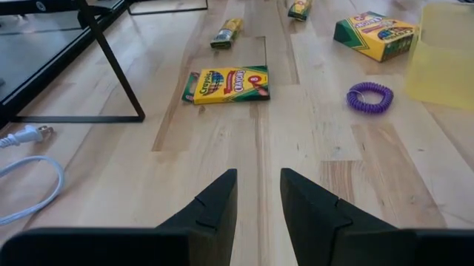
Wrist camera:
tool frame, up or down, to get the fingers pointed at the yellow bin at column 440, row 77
It's up in the gripper's frame.
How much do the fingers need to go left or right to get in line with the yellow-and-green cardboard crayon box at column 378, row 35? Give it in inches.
About 7.3 inches right.
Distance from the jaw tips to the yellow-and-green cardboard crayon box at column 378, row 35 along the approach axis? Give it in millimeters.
269 millimeters from the fingertips.
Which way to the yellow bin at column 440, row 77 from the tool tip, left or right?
Right for the yellow bin at column 440, row 77.
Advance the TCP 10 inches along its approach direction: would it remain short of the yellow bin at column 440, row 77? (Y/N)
N
